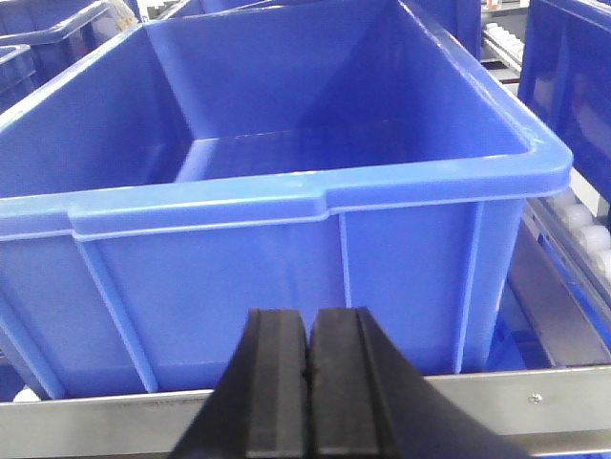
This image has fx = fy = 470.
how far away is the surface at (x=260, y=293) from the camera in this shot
Relative to the camera, the surface at (x=260, y=293) sits at a depth of 0.263 m.
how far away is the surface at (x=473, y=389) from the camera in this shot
Relative to the camera, the surface at (x=473, y=389) sits at a depth of 0.289 m.
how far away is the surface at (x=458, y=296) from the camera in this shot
Relative to the camera, the surface at (x=458, y=296) sits at a depth of 0.269 m.
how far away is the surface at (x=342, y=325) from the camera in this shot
Relative to the camera, the surface at (x=342, y=325) sits at a depth of 0.104 m.
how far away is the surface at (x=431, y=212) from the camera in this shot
Relative to the camera, the surface at (x=431, y=212) sits at a depth of 0.231 m.
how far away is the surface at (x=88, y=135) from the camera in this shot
Relative to the camera, the surface at (x=88, y=135) sits at a depth of 0.437 m.
